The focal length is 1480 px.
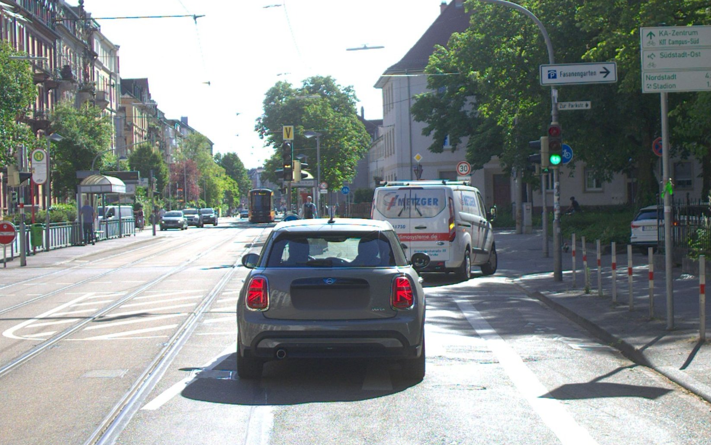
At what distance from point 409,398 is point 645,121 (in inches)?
1422

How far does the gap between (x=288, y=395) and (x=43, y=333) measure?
249 inches

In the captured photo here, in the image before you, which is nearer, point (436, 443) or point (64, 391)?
point (436, 443)

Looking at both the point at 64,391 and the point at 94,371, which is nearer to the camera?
the point at 64,391

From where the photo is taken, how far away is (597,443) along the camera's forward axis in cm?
976

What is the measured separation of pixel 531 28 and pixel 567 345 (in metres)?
32.8

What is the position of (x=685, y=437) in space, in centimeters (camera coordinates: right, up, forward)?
(222, -143, 995)

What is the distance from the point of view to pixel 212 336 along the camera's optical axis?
16677mm

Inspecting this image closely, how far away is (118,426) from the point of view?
977 cm

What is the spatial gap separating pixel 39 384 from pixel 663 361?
621 cm

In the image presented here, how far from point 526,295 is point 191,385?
12980mm

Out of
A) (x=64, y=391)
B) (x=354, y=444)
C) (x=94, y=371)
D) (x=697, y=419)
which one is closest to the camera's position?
(x=354, y=444)

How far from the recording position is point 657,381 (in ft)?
43.8

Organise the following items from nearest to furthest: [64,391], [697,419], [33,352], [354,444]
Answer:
[354,444] → [697,419] → [64,391] → [33,352]

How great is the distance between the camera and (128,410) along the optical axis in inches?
435

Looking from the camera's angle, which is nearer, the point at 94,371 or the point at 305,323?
the point at 305,323

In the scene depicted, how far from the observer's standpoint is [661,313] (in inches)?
740

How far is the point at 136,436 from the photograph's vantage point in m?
9.59

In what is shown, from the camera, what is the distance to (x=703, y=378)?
43.7 feet

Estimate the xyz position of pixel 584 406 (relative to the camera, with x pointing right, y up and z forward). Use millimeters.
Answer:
(1802, -1435, 11651)

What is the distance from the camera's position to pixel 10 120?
251 ft

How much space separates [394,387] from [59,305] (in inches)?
432

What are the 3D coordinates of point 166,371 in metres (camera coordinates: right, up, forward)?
(-1.74, -1.36, 13.70)
